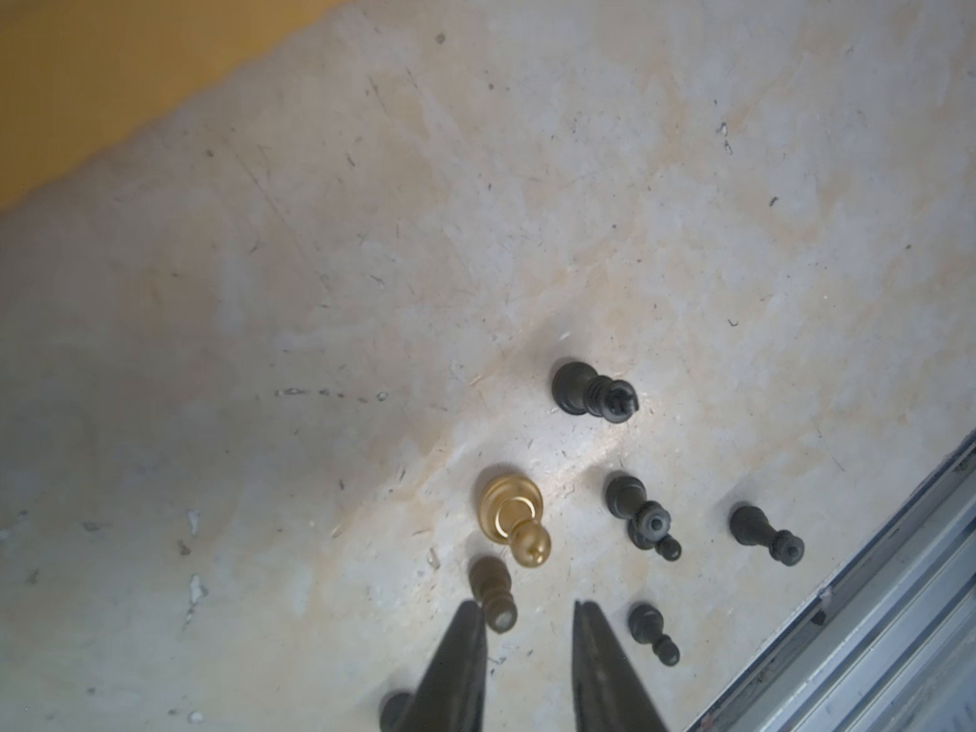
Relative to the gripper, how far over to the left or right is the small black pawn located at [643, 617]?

54 millimetres to the right

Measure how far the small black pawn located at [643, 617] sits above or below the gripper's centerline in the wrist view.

79 millimetres down

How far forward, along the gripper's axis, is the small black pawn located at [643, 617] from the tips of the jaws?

53 millimetres

